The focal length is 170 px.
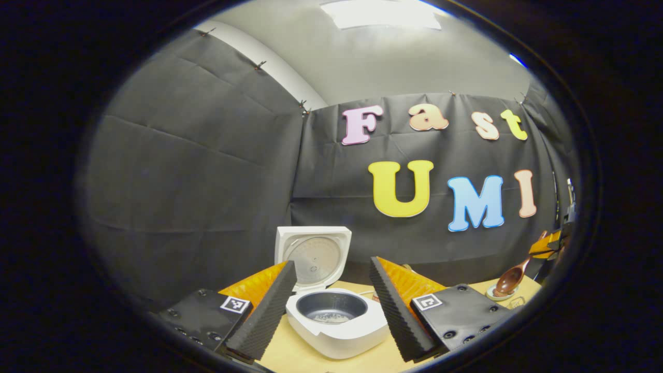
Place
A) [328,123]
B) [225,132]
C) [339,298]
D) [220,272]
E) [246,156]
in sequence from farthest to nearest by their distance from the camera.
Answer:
[328,123], [246,156], [225,132], [220,272], [339,298]

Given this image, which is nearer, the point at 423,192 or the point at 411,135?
the point at 423,192

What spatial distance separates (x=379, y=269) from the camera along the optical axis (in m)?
0.12

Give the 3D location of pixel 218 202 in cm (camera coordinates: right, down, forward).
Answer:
(-51.7, 7.4, 62.3)

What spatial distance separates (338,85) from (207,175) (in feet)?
9.82

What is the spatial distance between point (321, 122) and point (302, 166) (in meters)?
0.44

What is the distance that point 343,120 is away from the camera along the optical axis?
1123 mm

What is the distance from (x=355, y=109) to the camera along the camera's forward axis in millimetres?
1126

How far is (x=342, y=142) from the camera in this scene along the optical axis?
1.07m

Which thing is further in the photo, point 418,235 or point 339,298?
point 418,235

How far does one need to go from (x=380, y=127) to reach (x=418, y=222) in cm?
69.8

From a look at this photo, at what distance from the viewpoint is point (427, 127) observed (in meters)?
0.83

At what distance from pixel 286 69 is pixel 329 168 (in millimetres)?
2518

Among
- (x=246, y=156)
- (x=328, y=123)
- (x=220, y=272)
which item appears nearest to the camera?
(x=220, y=272)

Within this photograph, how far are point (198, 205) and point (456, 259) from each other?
121.7cm

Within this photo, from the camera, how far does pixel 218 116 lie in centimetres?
59.6

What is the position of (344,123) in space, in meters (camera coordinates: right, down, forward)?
(0.084, -0.536, 1.115)

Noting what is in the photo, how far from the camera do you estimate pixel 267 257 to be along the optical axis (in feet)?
2.74

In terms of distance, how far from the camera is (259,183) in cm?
86.8

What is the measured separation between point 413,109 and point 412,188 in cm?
63.2

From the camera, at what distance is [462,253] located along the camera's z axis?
0.56m

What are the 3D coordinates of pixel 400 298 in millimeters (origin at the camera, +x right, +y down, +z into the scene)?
(42, 78, 75)

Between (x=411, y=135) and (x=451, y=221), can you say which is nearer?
(x=451, y=221)
